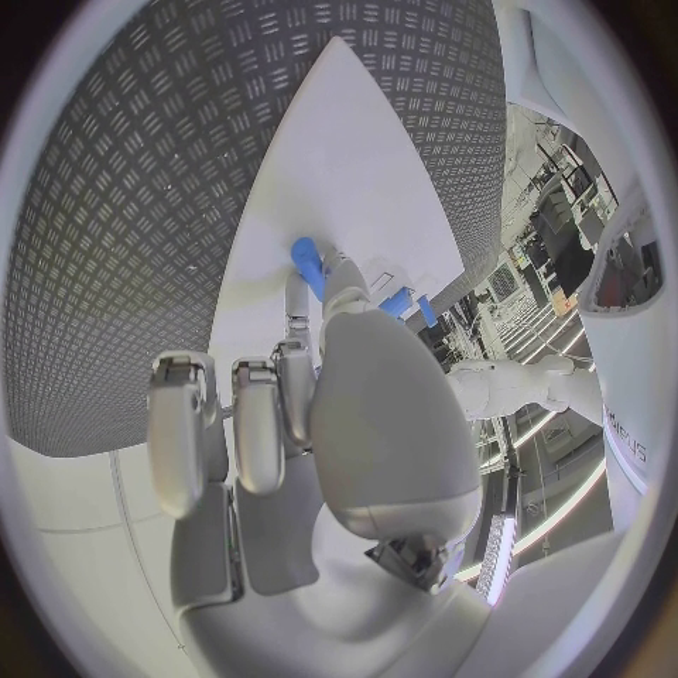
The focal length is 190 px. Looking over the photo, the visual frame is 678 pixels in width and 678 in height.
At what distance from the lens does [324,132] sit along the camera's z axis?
0.208ft

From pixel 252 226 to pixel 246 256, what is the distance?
1.7 cm

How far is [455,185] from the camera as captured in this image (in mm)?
119

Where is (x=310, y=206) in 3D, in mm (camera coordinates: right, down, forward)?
(-12, -56, 93)

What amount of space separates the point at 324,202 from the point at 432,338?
1.837 meters

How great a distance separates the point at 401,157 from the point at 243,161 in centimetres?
8.3

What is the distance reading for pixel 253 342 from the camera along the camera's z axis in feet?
0.586

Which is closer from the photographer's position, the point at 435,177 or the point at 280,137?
the point at 280,137

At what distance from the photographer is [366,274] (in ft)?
0.540

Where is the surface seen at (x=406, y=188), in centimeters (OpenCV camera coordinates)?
(4.8, -7.9, 10.6)

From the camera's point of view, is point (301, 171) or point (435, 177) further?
point (435, 177)

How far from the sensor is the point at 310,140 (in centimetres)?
6.4

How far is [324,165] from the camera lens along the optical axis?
77mm

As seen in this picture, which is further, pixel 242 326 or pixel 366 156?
pixel 242 326

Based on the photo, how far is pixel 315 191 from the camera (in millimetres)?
86

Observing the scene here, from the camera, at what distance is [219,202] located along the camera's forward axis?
0.070 metres

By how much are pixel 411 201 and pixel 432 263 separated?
0.124 metres
